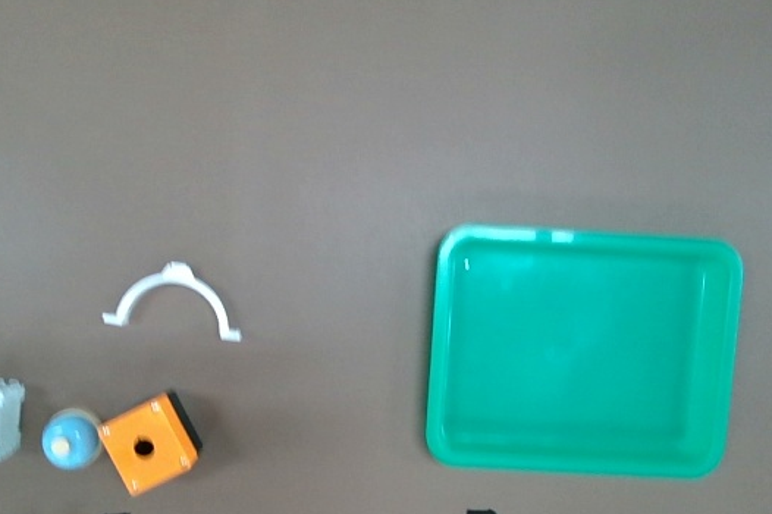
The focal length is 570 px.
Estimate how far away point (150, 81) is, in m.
0.628
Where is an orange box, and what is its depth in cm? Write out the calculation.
Position in the image: (151, 444)
Endpoints: (135, 409), (170, 479)
Size in the image = √((170 − 135)² + (479 − 409)²) = 78 px
Physical size ≈ 8.1 cm
Depth = focal length × physical size ÷ size in the image = 570 × 8.1 ÷ 78 = 59.2 cm
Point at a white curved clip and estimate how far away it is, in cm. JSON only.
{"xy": [178, 275], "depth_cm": 62.8}
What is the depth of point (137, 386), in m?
0.648
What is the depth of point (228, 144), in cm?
63.2
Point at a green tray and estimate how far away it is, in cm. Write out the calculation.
Position in the image: (583, 345)
Endpoints: (431, 343), (733, 363)
Size in the image = √((733 − 431)² + (363 − 343)²) = 303 px
Physical size ≈ 33.1 cm
Depth = focal length × physical size ÷ size in the image = 570 × 33.1 ÷ 303 = 62.3 cm
